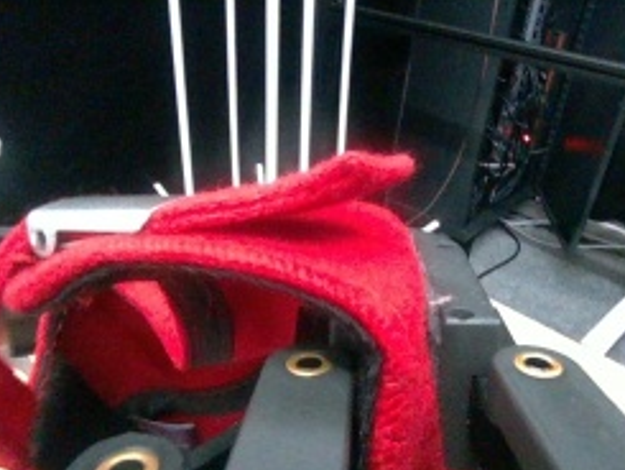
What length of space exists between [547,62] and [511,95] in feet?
2.851

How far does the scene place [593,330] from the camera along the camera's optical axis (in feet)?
5.127

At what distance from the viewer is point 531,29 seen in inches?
77.52

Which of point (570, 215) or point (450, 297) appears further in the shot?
point (570, 215)

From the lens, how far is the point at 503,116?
77.83 inches

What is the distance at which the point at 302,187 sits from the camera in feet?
0.270

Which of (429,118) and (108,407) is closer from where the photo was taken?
(108,407)

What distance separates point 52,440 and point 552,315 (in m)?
1.753

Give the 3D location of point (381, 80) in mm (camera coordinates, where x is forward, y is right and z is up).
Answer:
(1645, 206, 455)

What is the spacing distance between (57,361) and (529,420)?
0.306 ft

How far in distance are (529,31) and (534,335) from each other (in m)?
1.688

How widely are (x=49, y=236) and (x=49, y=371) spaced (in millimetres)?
37

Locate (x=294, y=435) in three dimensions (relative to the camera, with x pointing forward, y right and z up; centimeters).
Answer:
(6.1, -0.2, -2.2)

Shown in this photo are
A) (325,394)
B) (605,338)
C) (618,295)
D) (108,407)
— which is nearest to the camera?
(325,394)

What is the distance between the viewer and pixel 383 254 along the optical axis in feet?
0.289

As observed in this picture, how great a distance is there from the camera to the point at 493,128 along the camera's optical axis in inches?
76.41

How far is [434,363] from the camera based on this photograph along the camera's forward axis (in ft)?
0.257

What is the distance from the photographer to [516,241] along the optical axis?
2.047 metres

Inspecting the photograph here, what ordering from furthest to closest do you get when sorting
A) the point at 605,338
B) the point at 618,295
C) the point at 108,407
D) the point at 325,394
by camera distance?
the point at 618,295 > the point at 605,338 > the point at 108,407 > the point at 325,394

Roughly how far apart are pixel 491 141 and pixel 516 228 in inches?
15.20

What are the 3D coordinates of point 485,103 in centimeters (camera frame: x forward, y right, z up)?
(159.4, 50.4, 37.9)

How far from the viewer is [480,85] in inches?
60.92

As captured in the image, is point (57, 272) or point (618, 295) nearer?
point (57, 272)
